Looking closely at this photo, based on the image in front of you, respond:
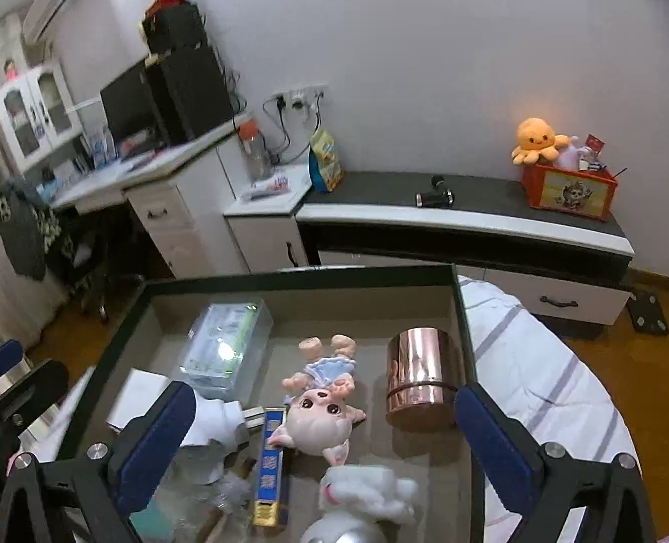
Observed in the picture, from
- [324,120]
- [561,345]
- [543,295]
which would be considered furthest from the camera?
[324,120]

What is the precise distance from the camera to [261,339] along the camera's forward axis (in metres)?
0.24

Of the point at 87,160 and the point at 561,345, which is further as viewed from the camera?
the point at 87,160

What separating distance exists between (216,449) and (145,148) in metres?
1.53

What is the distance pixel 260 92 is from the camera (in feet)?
3.70

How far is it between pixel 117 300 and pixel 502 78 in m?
2.24

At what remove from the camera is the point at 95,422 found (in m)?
0.17

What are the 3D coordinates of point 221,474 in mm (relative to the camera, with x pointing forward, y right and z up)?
(167, -76, -137)

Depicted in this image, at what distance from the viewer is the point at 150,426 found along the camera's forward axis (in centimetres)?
7.0

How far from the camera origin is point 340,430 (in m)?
0.16

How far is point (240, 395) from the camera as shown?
7.85 inches

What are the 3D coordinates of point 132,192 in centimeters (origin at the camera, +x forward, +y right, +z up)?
(95.7, -74.7, 31.3)

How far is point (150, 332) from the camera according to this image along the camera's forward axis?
0.26m

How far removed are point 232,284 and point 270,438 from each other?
0.13m

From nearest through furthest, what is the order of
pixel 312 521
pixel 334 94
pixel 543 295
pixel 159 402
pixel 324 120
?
1. pixel 159 402
2. pixel 312 521
3. pixel 543 295
4. pixel 334 94
5. pixel 324 120

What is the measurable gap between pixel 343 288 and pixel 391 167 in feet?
3.52

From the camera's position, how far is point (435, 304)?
22.4 centimetres

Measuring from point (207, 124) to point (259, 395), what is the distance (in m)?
1.15

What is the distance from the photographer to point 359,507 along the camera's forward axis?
0.11 m

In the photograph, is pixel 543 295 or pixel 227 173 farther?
pixel 227 173

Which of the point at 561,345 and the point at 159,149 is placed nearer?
the point at 561,345

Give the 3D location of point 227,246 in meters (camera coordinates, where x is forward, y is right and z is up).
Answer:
(1.182, -0.421, 0.102)

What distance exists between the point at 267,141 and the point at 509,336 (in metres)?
1.30
